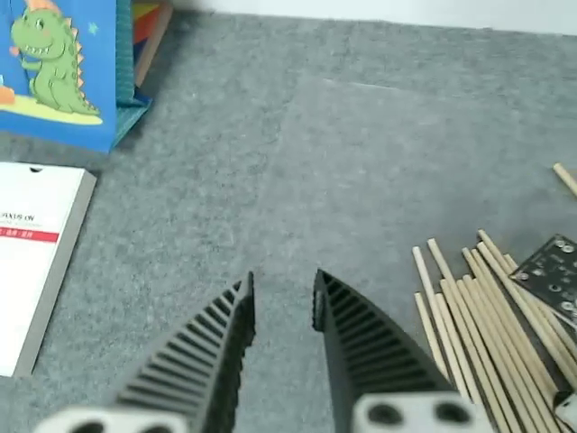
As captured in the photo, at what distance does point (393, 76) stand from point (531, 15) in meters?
0.14

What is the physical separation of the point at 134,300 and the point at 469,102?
0.35 m

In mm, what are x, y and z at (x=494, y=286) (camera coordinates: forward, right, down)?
(319, 162, 54)

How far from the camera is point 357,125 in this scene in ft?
1.27

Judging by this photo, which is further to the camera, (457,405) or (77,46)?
(77,46)

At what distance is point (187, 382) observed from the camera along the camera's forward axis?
3.31 inches

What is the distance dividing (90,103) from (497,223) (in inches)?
14.70

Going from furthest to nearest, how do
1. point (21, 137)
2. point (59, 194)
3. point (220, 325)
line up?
point (21, 137)
point (59, 194)
point (220, 325)

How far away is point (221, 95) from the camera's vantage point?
0.42 meters

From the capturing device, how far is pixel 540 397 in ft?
0.95

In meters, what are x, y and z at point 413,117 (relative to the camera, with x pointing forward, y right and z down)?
(0.382, 0.119, -0.093)

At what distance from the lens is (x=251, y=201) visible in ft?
1.22

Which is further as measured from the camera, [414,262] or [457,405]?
[414,262]

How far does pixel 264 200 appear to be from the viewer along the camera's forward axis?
0.37 m

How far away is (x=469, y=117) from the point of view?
375mm

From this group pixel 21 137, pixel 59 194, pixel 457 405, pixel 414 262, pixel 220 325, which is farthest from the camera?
pixel 21 137

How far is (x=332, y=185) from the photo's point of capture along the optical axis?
36.8 cm

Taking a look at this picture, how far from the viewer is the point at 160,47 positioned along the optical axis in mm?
453

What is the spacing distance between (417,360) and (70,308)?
0.35 m

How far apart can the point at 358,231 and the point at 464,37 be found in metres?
0.23

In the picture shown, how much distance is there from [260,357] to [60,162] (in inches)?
11.07

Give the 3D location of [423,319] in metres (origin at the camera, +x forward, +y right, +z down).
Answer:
(0.316, 0.106, 0.079)

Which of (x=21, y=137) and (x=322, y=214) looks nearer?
(x=322, y=214)
